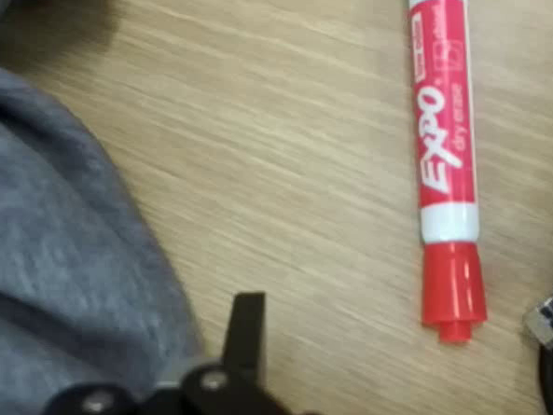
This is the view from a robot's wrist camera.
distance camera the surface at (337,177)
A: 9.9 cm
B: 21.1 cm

B

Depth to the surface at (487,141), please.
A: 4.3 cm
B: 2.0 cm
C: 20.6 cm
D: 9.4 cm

C

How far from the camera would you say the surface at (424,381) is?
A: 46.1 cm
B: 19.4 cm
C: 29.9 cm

B

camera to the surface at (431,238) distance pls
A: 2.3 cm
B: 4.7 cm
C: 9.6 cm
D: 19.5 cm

D

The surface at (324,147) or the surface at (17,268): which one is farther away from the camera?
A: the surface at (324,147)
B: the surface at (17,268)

A

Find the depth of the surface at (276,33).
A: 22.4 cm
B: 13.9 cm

A

